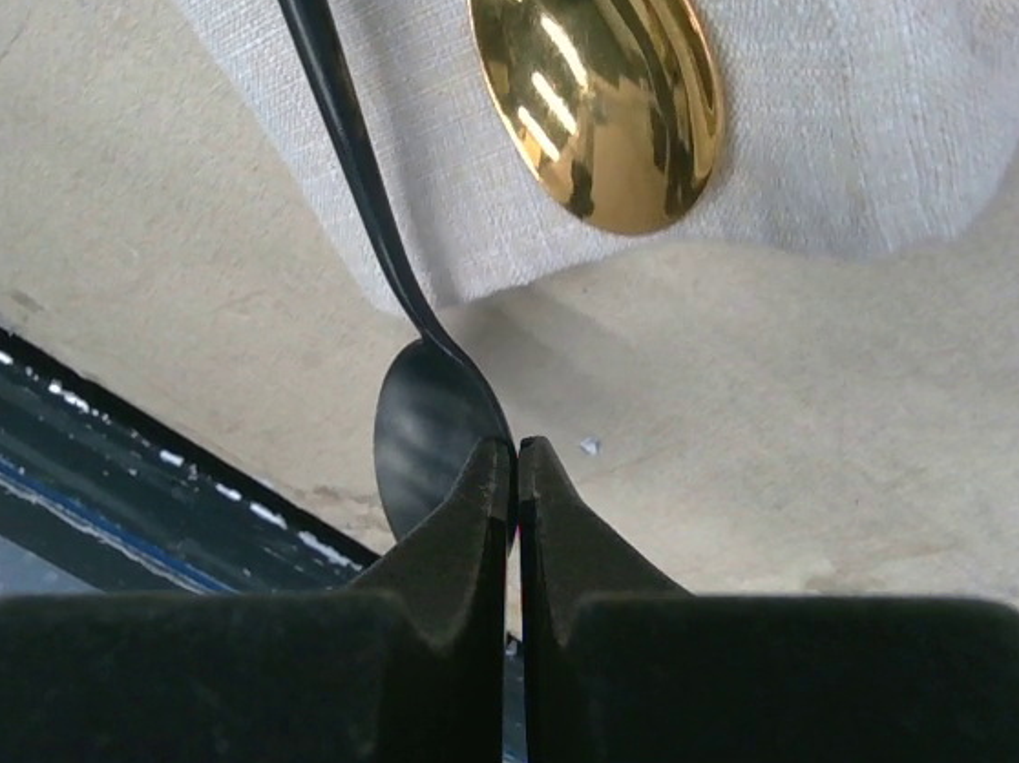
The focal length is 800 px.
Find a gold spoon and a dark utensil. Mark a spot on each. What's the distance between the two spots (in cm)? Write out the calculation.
Gold spoon: pixel (592, 73), depth: about 12.2 cm
Dark utensil: pixel (327, 119), depth: about 13.1 cm
Gap in the image plane: about 4.3 cm
Depth gap = 13.1 - 12.2 = 0.9 cm
Total distance = sqrt(gap in the image plane^2 + depth gap^2) = sqrt(4.3^2 + 0.9^2) = 4.4 cm
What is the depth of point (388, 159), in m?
0.160
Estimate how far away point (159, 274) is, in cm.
20.1
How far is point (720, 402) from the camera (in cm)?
18.2
